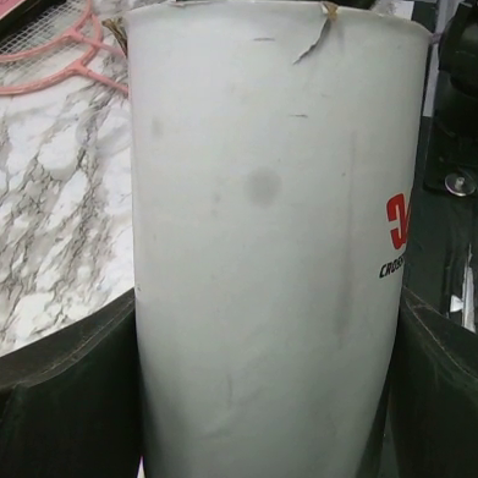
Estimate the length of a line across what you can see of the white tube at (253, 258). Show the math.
True size: about 5.3 cm
Opposite edges: (136, 258), (400, 258)
Size in pixels = 400 - 136 = 264 px
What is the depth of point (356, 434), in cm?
10.1
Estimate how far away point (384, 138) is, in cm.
8.4
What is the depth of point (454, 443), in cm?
7.7
